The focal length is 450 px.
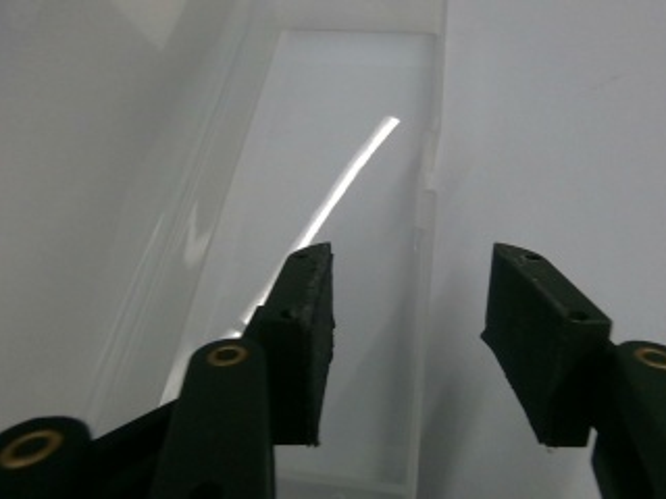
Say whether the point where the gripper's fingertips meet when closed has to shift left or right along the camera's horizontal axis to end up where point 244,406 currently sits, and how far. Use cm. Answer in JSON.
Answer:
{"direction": "left", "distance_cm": 3.1}

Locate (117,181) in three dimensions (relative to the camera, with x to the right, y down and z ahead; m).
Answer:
(-0.078, -0.025, 0.171)

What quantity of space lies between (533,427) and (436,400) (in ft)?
0.144

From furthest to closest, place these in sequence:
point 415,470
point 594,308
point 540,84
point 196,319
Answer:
point 540,84 > point 196,319 > point 415,470 > point 594,308

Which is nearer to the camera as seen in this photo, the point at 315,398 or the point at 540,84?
the point at 315,398

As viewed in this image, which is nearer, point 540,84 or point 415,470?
point 415,470

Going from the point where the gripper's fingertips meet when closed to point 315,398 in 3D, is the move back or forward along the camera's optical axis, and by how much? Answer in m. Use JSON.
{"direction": "back", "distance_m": 0.034}

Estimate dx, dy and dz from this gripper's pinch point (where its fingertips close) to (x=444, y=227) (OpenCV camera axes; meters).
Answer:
(0.016, -0.015, 0.031)

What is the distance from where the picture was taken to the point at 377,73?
17.9cm

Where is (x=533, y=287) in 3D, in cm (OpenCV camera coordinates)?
(3.6, 0.7, 7.8)

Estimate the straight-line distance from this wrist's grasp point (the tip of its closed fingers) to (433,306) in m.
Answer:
0.024

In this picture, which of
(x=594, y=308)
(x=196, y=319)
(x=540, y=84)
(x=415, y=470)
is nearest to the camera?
(x=594, y=308)

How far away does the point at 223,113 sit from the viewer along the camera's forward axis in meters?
0.179

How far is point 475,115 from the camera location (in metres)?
0.163

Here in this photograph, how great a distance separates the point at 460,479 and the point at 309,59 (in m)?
0.162

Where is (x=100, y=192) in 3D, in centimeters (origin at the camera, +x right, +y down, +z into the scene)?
(-8.3, -2.1, 17.0)

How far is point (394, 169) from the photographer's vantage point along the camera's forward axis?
0.156 meters

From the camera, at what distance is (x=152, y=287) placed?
5.86 inches

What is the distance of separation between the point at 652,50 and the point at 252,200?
165 millimetres

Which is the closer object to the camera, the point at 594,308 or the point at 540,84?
the point at 594,308

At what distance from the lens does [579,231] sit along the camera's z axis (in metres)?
0.136

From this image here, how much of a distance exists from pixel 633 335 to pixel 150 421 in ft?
0.400

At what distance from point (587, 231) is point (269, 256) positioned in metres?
0.101

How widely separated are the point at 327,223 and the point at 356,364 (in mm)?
48

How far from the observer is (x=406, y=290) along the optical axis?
135mm

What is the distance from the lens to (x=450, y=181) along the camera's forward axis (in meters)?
0.150

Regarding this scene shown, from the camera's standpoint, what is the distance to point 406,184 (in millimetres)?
152
